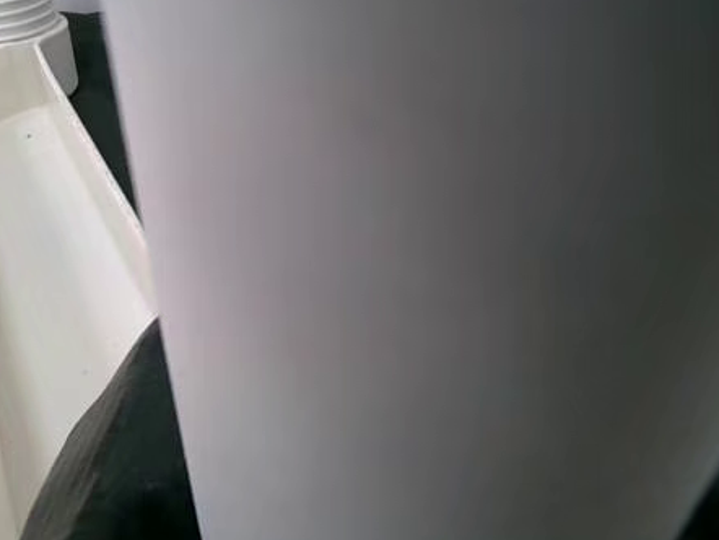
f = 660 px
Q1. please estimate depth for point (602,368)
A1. 48 millimetres.

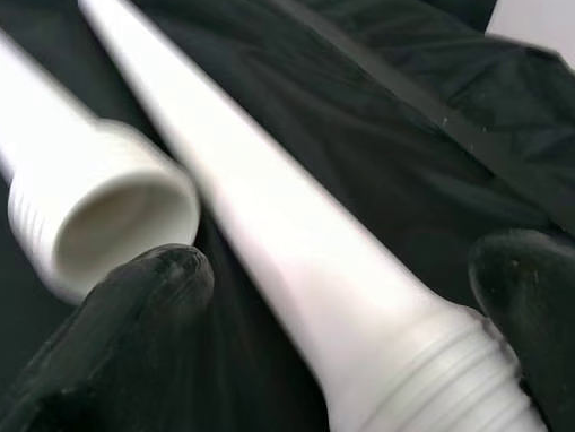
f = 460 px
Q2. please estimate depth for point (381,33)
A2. 288 millimetres.

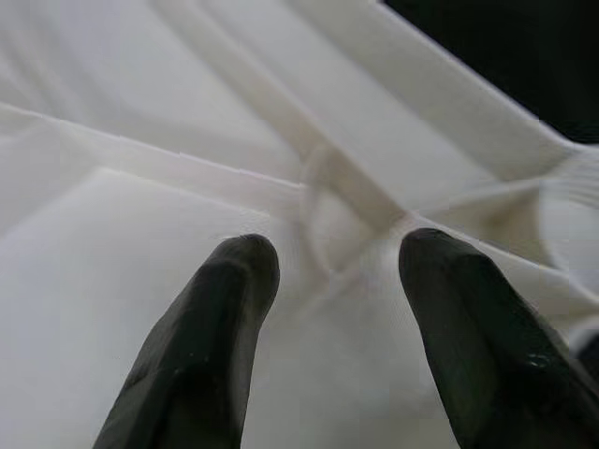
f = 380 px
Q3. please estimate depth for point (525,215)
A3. 126 millimetres.

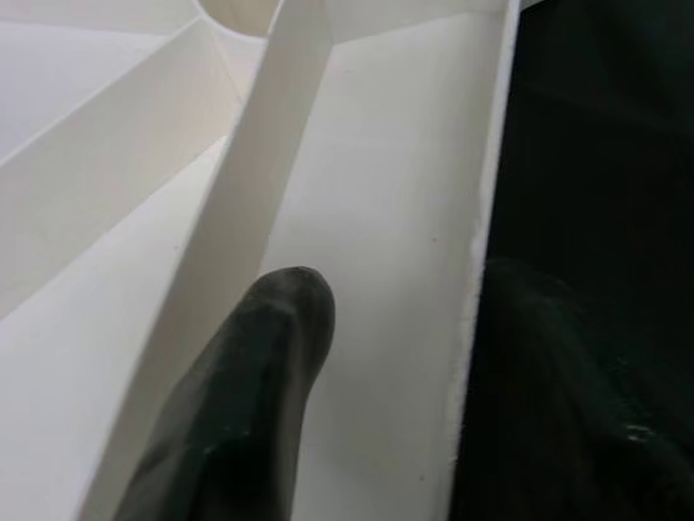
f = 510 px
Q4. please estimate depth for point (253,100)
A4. 145 millimetres.

